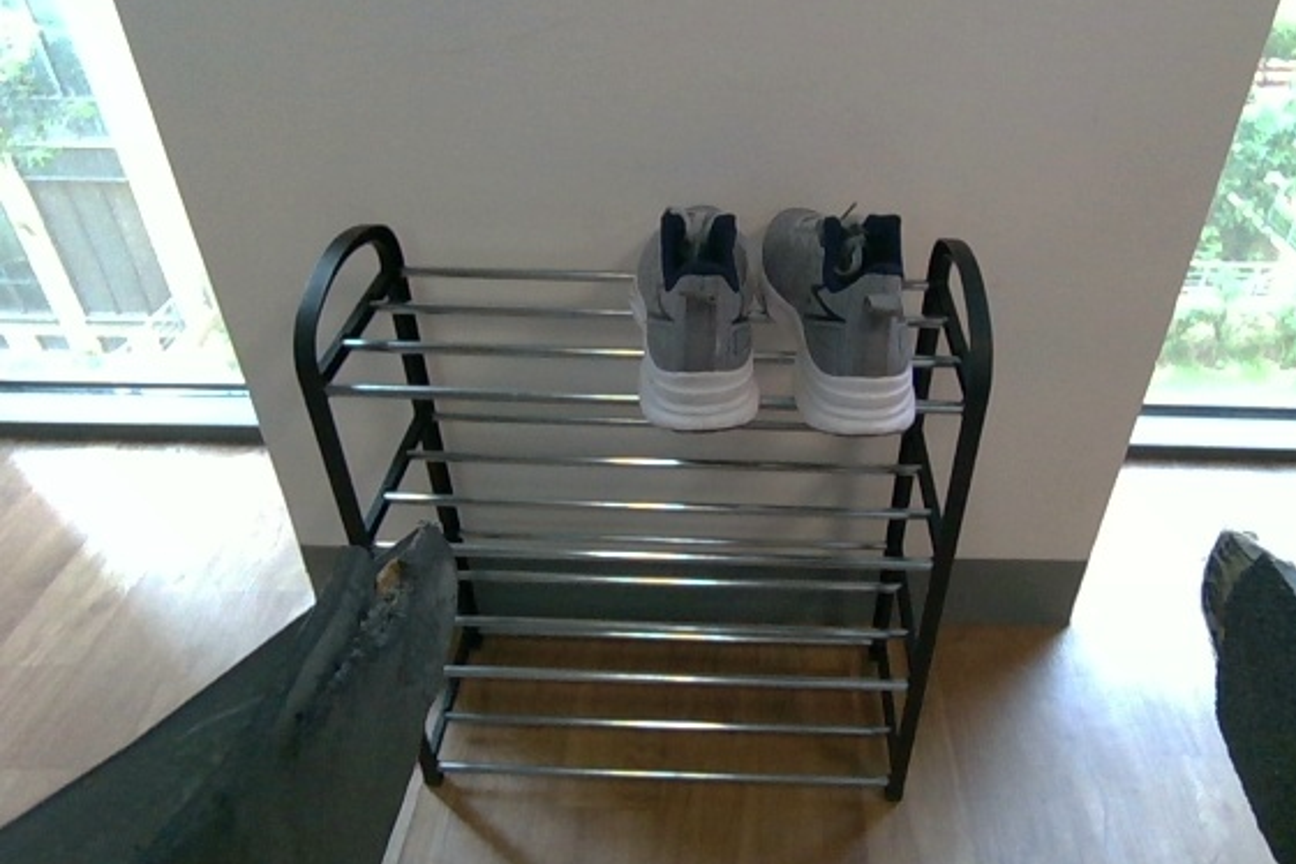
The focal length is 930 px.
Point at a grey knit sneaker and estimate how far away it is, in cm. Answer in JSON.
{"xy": [835, 269], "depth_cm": 59.4}
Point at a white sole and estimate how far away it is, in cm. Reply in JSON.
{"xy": [839, 405], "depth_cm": 62.1}
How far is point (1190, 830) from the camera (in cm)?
90.1
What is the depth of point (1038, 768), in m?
0.961
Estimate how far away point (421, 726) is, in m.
0.092
